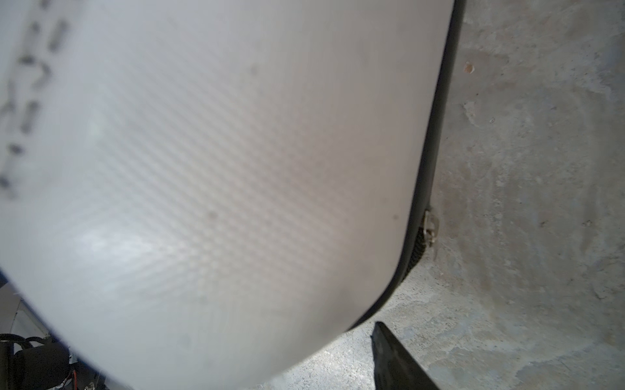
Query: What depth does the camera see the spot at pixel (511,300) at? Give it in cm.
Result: 16.4cm
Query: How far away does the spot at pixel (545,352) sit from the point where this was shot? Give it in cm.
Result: 15.2cm
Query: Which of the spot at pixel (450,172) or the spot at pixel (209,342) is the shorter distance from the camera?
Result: the spot at pixel (209,342)
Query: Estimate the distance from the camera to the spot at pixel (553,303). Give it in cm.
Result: 15.5cm
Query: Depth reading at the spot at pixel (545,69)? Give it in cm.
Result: 18.1cm
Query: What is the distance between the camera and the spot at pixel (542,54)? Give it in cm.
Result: 18.3cm
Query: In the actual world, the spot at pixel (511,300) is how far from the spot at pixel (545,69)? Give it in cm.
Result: 17.8cm
